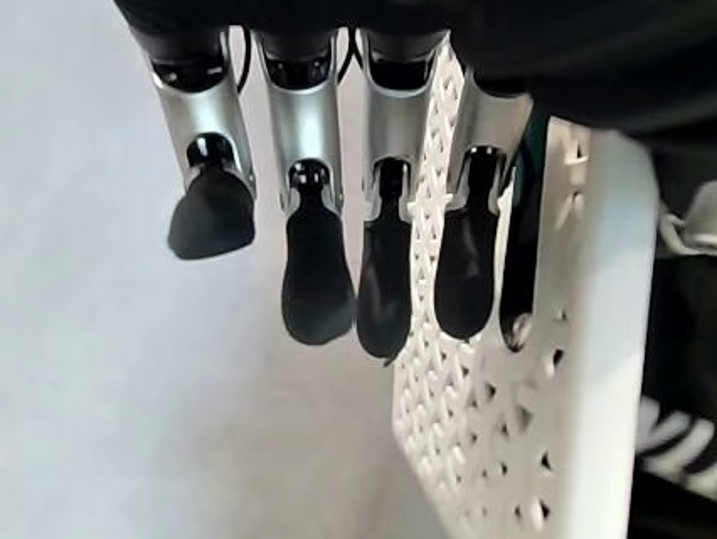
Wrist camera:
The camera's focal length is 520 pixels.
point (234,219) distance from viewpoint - 12 centimeters
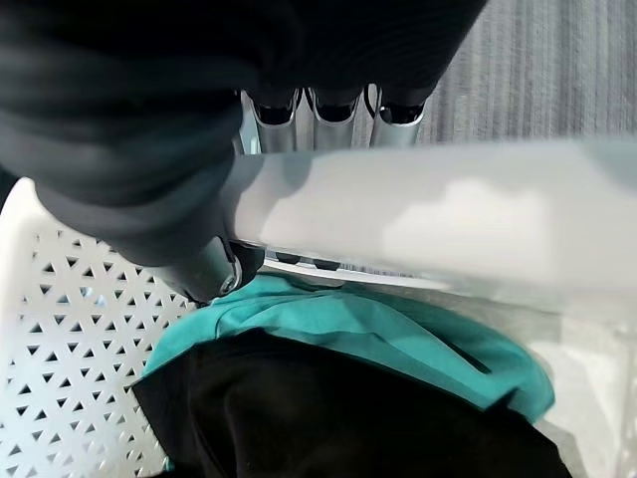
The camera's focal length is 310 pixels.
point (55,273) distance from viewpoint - 15 centimeters
